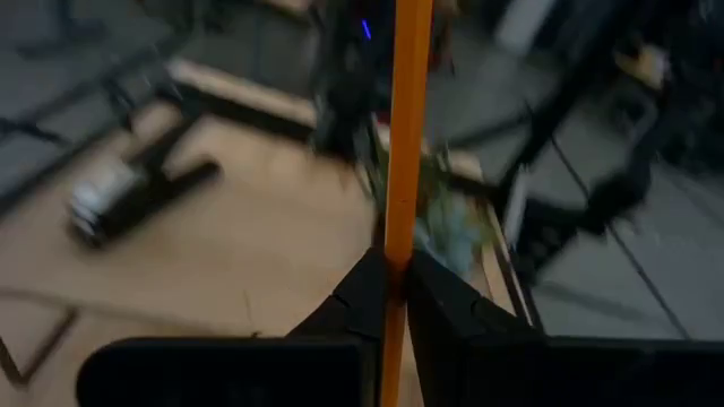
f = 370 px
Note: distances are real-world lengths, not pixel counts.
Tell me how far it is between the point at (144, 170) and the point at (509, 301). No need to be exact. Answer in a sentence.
The segment joining the point at (144, 170) and the point at (509, 301) has a length of 0.5 m.
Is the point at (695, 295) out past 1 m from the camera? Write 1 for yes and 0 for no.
1
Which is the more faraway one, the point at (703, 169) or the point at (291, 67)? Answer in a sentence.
In this photo, of the point at (703, 169) and the point at (291, 67), the more distant one is the point at (703, 169).
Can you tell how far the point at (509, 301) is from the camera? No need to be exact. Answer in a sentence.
In camera coordinates, the point at (509, 301) has a depth of 0.6 m.
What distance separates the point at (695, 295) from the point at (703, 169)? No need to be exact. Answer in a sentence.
Taking depth into account, the point at (695, 295) and the point at (703, 169) are 2.3 m apart.
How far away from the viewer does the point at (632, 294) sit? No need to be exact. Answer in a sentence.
The point at (632, 294) appears at a camera distance of 2.2 m.
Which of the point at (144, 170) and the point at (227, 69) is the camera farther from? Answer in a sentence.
Looking at the point at (144, 170) and the point at (227, 69), the one further back is the point at (227, 69).
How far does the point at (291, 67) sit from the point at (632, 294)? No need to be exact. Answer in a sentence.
The point at (632, 294) and the point at (291, 67) sit about 3.0 m from each other.
